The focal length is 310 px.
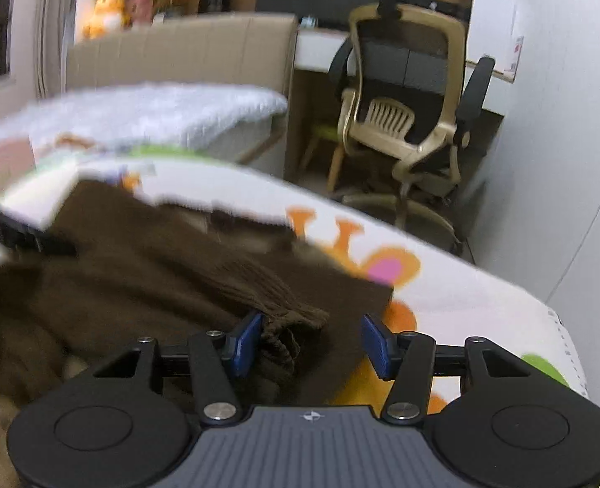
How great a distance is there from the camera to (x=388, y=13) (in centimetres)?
70.7

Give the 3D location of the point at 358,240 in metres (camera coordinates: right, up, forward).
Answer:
(0.051, 0.004, 0.269)

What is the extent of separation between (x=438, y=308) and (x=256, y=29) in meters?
1.253

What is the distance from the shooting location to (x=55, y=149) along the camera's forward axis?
18.80 inches

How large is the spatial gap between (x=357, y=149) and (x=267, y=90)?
421 millimetres

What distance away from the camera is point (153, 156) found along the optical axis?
382mm

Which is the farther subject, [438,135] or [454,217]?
[454,217]

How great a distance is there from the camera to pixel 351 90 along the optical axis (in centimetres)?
107.0

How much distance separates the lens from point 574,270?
1.693ft

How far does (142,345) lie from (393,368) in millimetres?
78

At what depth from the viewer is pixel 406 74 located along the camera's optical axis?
1.018m

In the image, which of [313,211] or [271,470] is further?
[313,211]

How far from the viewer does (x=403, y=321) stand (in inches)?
8.06

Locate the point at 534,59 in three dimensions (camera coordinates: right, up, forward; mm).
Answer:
(840, 677, 740)

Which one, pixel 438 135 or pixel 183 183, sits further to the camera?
pixel 438 135

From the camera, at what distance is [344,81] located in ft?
3.563

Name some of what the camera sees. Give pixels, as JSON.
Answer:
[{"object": "garment", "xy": [291, 331]}]

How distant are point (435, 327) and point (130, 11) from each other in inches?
91.27
